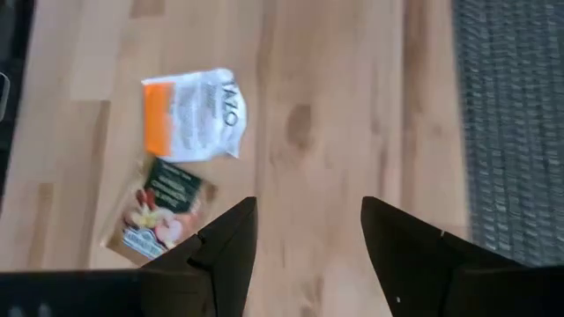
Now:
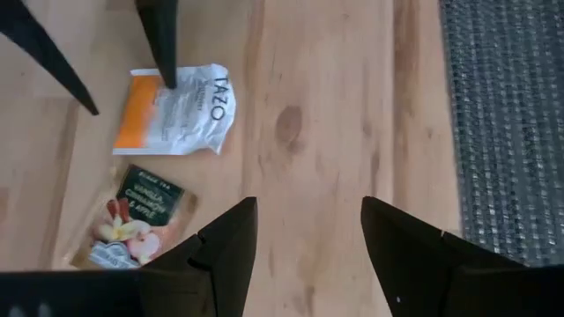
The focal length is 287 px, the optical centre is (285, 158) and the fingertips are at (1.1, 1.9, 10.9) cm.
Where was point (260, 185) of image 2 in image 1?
[272, 179]
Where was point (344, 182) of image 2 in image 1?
[352, 177]
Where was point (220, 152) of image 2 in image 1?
[237, 155]
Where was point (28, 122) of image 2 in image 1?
[66, 123]
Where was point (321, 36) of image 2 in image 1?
[330, 36]
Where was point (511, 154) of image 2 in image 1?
[523, 150]
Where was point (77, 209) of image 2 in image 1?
[111, 197]
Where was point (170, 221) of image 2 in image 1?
[191, 209]
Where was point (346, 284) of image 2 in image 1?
[354, 276]
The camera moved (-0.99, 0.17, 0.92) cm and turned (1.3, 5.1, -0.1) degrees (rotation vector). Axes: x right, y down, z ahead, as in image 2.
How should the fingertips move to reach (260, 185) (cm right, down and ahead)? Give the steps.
Match in image 1: (272, 179)
Lens distortion: small
Corrected for the turn = (272, 179) rotated by (-1.3, -5.1, 0.1) degrees = (246, 186)
Shift in x = 246 - 260 = -14 px
Pixels from centre = 246 - 285 = -39 px
Depth = (focal length · move right - pixels from centre · move ahead) / shift = (287 · (-0.99) - (-39) · 0.92) / (-14) = (-284.13 - (-35.88)) / (-14) = -248.25 / (-14) = 17.7 cm
Right of the camera = (x - centre x) · depth / focal length = (260 - 285) · 17.7 / 287 = -1.5 cm
Down from the camera = (y - centre y) · depth / focal length = (185 - 158) · 17.7 / 287 = 1.7 cm
Offset = (right, down, depth) - fingertips = (-1.5, 1.7, 17.7) - (1.1, 1.9, 10.9) = (-2.6, -0.2, 6.8) cm
Between the fingers? no
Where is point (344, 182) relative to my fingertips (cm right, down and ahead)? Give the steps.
Match in image 1: (352, 177)
Lens distortion: small
Corrected for the turn = (352, 177) rotated by (-1.3, -5.1, 0.1) degrees = (326, 183)
Shift in x = 326 - 344 = -18 px
Pixels from centre = 326 - 285 = 41 px
Depth = (focal length · move right - pixels from centre · move ahead) / shift = (287 · (-0.99) - 41 · 0.92) / (-18) = (-284.13 - 37.72) / (-18) = -321.85 / (-18) = 17.9 cm
Right of the camera = (x - centre x) · depth / focal length = (344 - 285) · 17.9 / 287 = 3.7 cm
Down from the camera = (y - centre y) · depth / focal length = (182 - 158) · 17.9 / 287 = 1.5 cm
Offset = (right, down, depth) - fingertips = (3.7, 1.5, 17.9) - (1.1, 1.9, 10.9) = (2.6, -0.4, 7.0) cm
Between the fingers? no
